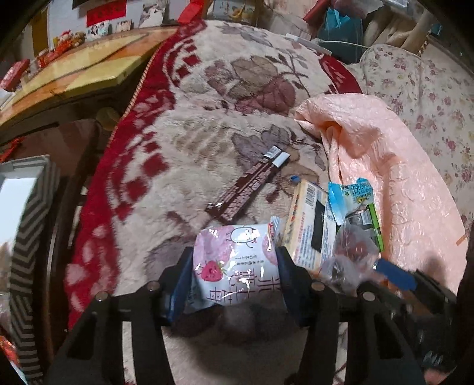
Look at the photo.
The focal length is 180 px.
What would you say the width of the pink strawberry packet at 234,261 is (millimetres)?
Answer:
50
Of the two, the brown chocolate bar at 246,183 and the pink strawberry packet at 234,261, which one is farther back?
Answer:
brown chocolate bar
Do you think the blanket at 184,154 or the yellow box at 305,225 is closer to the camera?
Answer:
yellow box
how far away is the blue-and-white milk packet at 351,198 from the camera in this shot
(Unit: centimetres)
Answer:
17.4
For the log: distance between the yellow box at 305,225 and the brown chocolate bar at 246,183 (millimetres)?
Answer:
71
